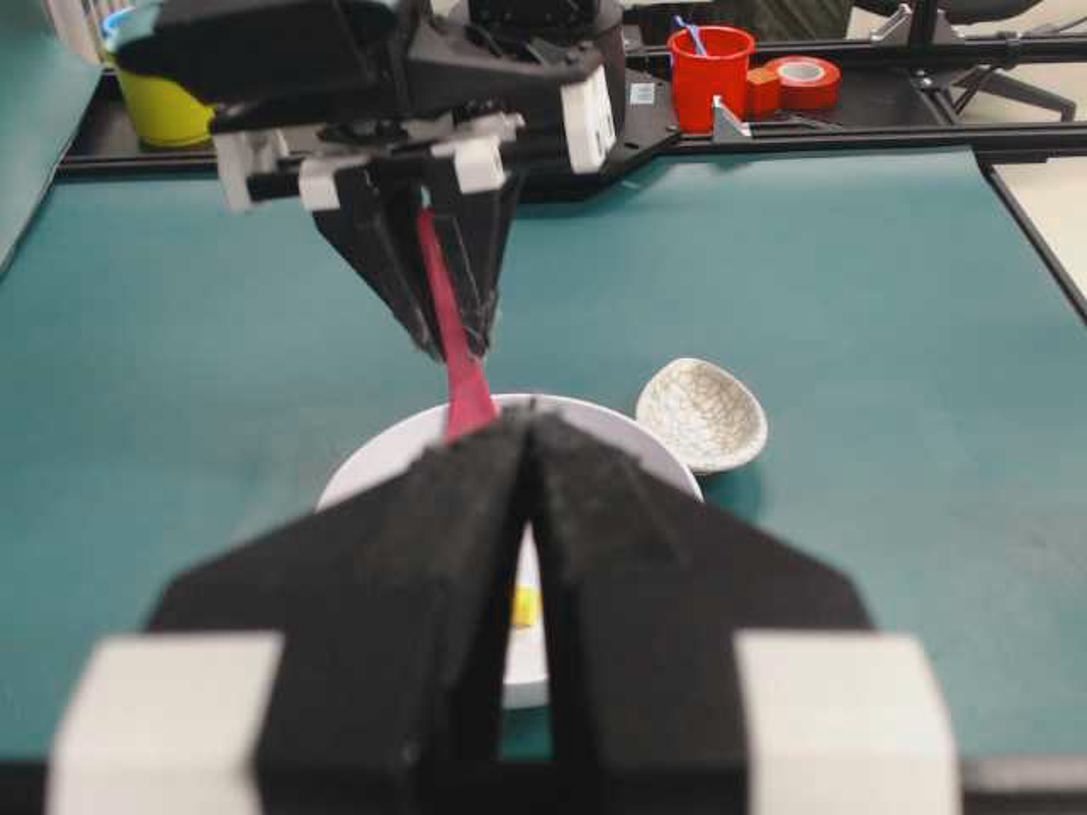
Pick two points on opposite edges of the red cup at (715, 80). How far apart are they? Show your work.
Actual span ≈ 5.4 cm
Endpoints: (671, 80), (746, 80)
Span in the image = 746 − 671 = 75 px
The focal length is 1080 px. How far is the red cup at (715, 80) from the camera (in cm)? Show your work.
Depth = focal length × actual span ÷ span in the image = 1080 × 5.4 ÷ 75 = 77.8 cm
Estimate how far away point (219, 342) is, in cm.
59.8
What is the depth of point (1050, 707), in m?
0.402
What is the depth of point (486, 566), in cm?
8.1
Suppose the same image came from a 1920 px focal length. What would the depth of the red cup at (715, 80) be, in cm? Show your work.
Depth = focal length × actual span ÷ span in the image = 1920 × 5.4 ÷ 75 = 138.2 cm
